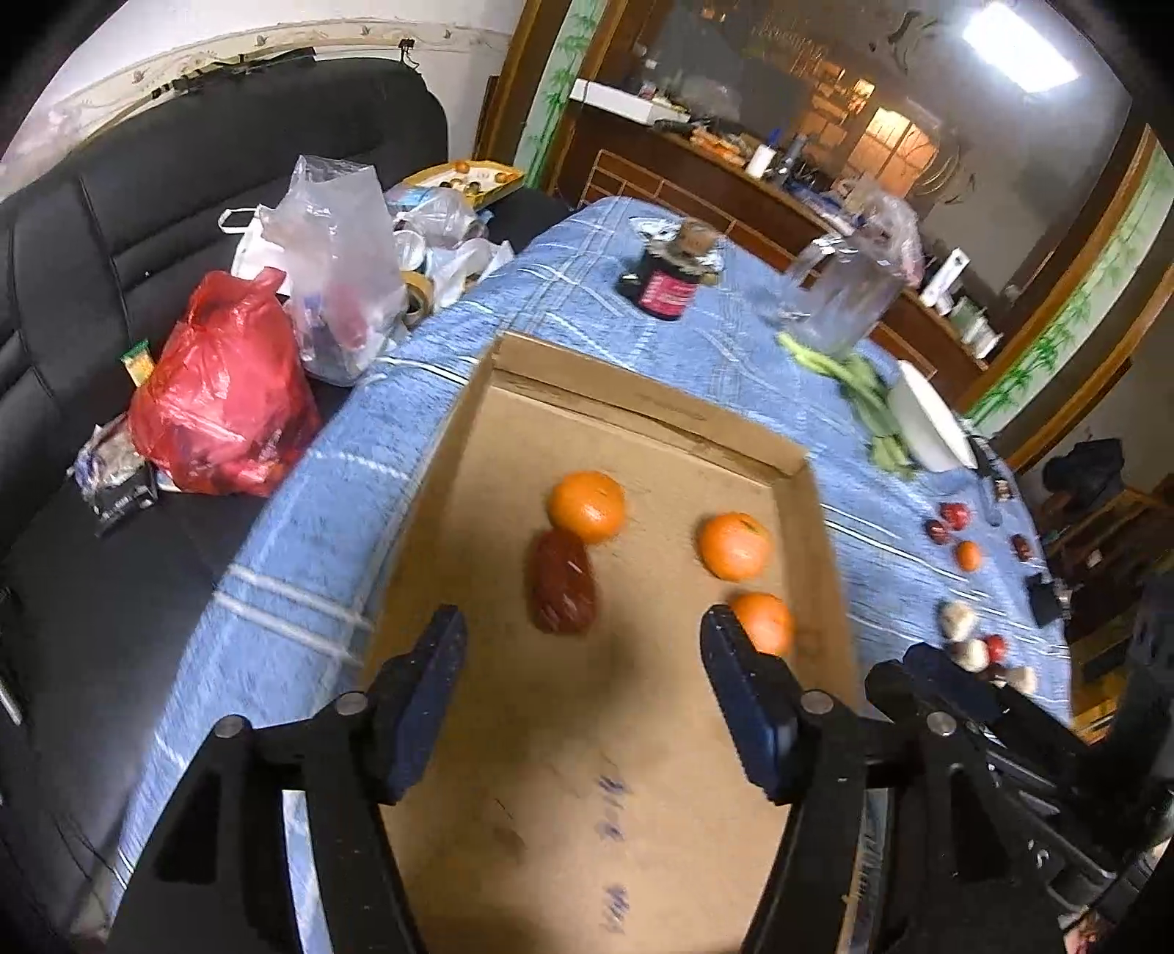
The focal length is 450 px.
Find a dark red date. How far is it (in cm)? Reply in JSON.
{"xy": [562, 582], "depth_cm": 16.8}
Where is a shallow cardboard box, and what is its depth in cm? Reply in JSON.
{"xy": [646, 404], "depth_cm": 24.5}
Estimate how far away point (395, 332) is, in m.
0.61
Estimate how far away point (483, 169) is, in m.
0.93
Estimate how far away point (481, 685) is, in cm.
15.9
